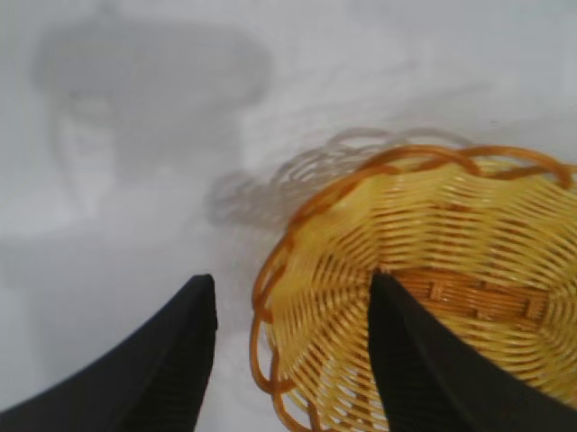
the spot at pixel 355,400/the spot at pixel 142,409 closer to camera	The spot at pixel 142,409
straight-line distance the spot at pixel 355,400 to the spot at pixel 32,379	12 cm
camera-to-spot at pixel 130,121 distance	15 cm
distance between the spot at pixel 16,225 and the spot at pixel 503,111	17 cm
closer: the spot at pixel 157,320 or the spot at pixel 32,379	The spot at pixel 157,320
